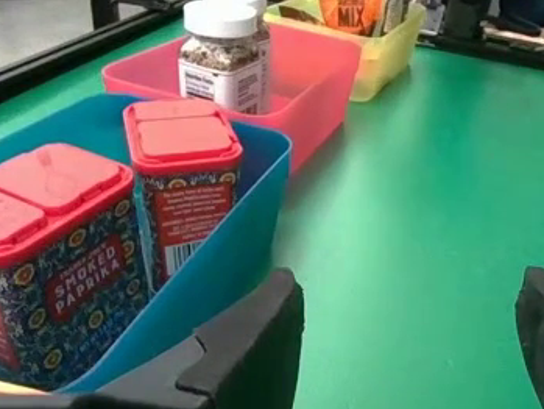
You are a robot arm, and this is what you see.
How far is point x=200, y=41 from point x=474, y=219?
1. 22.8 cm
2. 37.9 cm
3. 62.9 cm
1.
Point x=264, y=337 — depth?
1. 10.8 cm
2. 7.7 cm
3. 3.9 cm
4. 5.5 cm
2.
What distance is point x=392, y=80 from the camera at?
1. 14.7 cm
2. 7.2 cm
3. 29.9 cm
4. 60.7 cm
4.
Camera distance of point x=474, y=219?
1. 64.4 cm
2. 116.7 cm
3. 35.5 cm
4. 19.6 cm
3.
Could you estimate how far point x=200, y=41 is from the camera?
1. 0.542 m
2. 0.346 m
2.
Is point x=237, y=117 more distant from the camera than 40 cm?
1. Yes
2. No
2.
